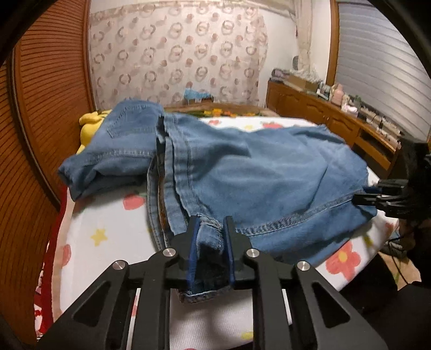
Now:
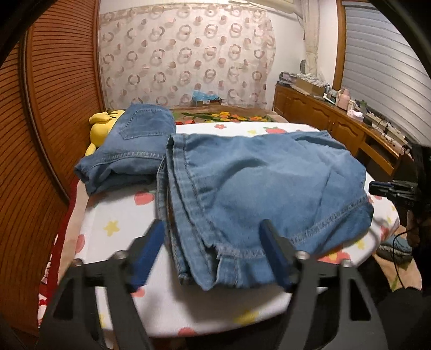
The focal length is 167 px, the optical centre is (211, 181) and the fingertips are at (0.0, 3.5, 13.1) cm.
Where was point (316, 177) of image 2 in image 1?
[314, 169]
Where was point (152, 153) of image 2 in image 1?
[141, 151]
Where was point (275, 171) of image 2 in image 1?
[271, 161]
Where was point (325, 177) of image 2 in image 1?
[322, 169]
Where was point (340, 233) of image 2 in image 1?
[339, 223]
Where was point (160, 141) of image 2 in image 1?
[150, 138]
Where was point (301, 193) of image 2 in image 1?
[298, 182]
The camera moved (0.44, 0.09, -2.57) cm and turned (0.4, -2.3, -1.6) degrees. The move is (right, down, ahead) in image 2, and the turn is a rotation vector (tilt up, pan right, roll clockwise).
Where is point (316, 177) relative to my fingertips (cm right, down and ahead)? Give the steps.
Same point in image 1: (314, 169)
Lens distortion: too large to triangulate
Depth by eye ~ 21.9 cm
Right of the camera ~ 15.9 cm
Down from the camera ~ -0.6 cm
Offset = (right, down, depth) - fingertips = (15.9, -0.6, 21.9) - (0.0, 3.5, 13.1) = (15.9, -4.1, 8.8) cm
Between the fingers? no
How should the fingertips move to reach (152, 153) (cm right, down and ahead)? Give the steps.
Same point in image 1: (141, 151)
Lens distortion: small
With the camera's turn undone = (141, 151) rotated by (-0.4, 2.3, 1.6) degrees = (150, 151)
Disparity in x = 150 - 152 = -2 px, too small to triangulate
Depth by eye ~ 23.8 cm
Right of the camera ~ -8.9 cm
Down from the camera ~ -4.2 cm
Offset = (right, down, depth) - fingertips = (-8.9, -4.2, 23.8) - (0.0, 3.5, 13.1) = (-8.9, -7.7, 10.7) cm
Between the fingers? no
